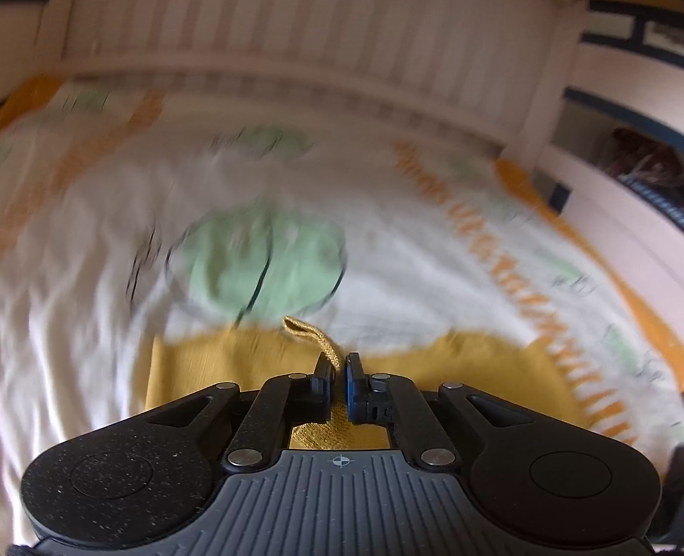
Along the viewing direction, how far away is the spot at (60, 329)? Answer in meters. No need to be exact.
About 0.22 meters
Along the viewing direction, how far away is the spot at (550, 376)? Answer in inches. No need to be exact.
About 13 inches
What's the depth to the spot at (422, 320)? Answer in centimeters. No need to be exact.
About 37 centimeters
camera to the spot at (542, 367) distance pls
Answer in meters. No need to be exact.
About 0.34 meters
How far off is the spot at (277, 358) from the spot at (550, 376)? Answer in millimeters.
About 321 millimeters
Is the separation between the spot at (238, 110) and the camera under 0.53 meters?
Nope
